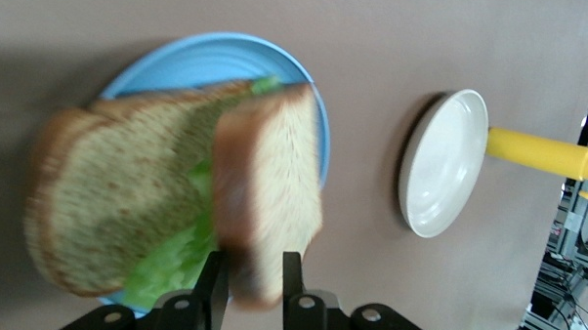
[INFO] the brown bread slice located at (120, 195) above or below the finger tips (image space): above
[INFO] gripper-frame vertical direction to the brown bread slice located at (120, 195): up
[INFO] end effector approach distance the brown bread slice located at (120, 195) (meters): 0.03
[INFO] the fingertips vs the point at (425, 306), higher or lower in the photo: higher
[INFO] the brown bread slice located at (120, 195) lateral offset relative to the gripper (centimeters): left by 7
